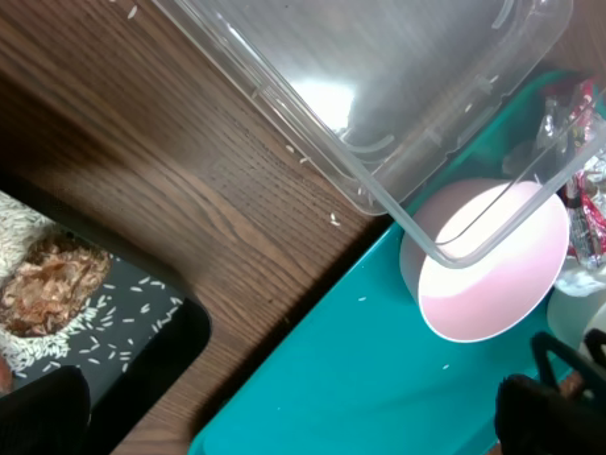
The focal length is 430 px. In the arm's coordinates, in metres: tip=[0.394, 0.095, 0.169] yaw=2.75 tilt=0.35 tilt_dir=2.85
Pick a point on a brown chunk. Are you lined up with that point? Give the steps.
Brown chunk: pixel (62, 271)
Going straight down, the gripper lands at: (189, 179)
Gap right in the image ≈ -0.071 m
Gap up in the image ≈ -0.035 m
Image right, in the arm's axes = (cos(yaw), sin(yaw)) = (cos(2.75), sin(2.75)) = (-0.924, 0.382)
Image up, in the arm's axes = (-sin(yaw), cos(yaw)) = (-0.382, -0.924)
Move = gap right × image right + gap up × image up = -0.071 × (-0.924, 0.382) + (-0.035) × (-0.382, -0.924) = (0.079, 0.005) m
Target = tip + move = (0.394, 0.095) + (0.079, 0.005) = (0.473, 0.100) m
Distance to move = √(0.079² + 0.005²) = 0.079 m
Lined up (within 0.02 m)? 0.079 ≥ 0.02, so no
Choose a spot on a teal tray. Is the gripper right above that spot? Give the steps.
Teal tray: pixel (364, 401)
Going straight down, the gripper lands at: (189, 179)
Gap right in the image ≈ 0.129 m
Gap up in the image ≈ -0.210 m
Image right, in the arm's axes = (cos(yaw), sin(yaw)) = (cos(2.75), sin(2.75)) = (-0.924, 0.382)
Image up, in the arm's axes = (-sin(yaw), cos(yaw)) = (-0.382, -0.924)
Move = gap right × image right + gap up × image up = 0.129 × (-0.924, 0.382) + (-0.210) × (-0.382, -0.924) = (-0.039, 0.243) m
Target = tip + move = (0.394, 0.095) + (-0.039, 0.243) = (0.355, 0.338) m
Distance to move = √((-0.039)² + 0.243²) = 0.246 m
Lined up (within 0.02 m)? 0.246 ≥ 0.02, so no
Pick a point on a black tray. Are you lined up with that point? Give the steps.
Black tray: pixel (127, 393)
Going straight down, the gripper lands at: (189, 179)
Gap right in the image ≈ -0.054 m
Gap up in the image ≈ -0.134 m
Image right, in the arm's axes = (cos(yaw), sin(yaw)) = (cos(2.75), sin(2.75)) = (-0.924, 0.382)
Image up, in the arm's axes = (-sin(yaw), cos(yaw)) = (-0.382, -0.924)
Move = gap right × image right + gap up × image up = -0.054 × (-0.924, 0.382) + (-0.134) × (-0.382, -0.924) = (0.101, 0.103) m
Target = tip + move = (0.394, 0.095) + (0.101, 0.103) = (0.495, 0.198) m
Distance to move = √(0.101² + 0.103²) = 0.144 m
Lined up (within 0.02 m)? 0.144 ≥ 0.02, so no
